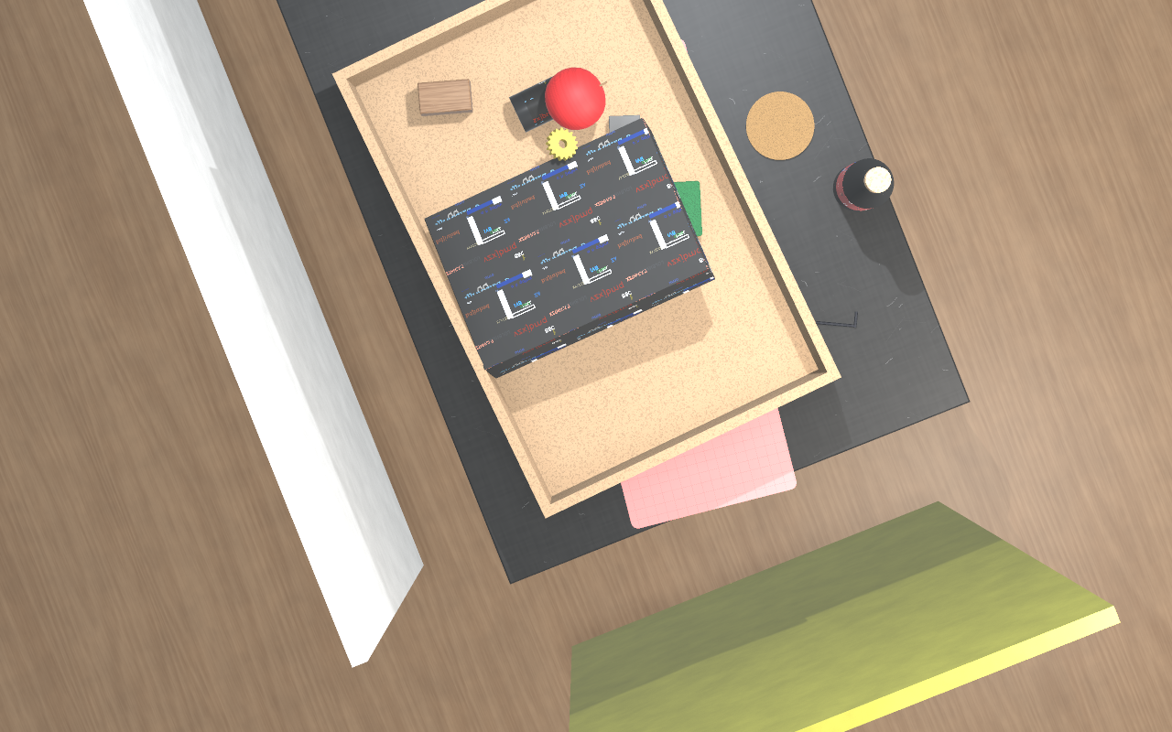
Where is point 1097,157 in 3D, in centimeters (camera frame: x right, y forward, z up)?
(83.7, 404.4, 34.1)

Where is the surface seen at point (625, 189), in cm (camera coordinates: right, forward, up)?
(4.9, 301.3, 21.5)

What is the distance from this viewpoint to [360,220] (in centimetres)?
404.6

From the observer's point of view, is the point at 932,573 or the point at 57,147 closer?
the point at 932,573

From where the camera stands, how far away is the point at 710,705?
3064 millimetres

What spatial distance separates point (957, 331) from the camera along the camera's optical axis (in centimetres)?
405.2

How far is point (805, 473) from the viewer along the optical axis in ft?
13.32

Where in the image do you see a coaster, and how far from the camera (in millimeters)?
[780,125], 3115 millimeters

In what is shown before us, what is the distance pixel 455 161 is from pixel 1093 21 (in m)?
1.39

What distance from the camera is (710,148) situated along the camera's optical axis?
3117 mm

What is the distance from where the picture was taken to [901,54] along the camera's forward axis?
4038 millimetres

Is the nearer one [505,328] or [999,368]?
[505,328]

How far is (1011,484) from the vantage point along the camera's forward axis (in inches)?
159.84

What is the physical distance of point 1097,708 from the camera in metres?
4.07

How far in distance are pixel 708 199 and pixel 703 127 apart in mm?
90

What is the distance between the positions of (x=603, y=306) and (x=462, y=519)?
1142mm

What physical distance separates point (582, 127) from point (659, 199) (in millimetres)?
131

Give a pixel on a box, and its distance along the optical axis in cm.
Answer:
(569, 249), 301.4 cm
